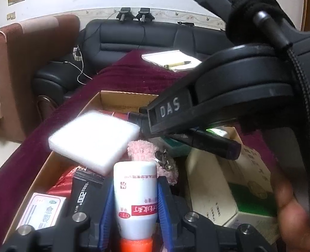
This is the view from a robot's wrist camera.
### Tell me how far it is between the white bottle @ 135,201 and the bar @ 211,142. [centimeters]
6.9

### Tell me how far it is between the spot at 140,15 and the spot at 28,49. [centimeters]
99.3

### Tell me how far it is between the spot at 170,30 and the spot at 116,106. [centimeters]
137.2

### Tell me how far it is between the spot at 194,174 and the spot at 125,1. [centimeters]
183.2

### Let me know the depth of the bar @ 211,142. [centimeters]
12.9

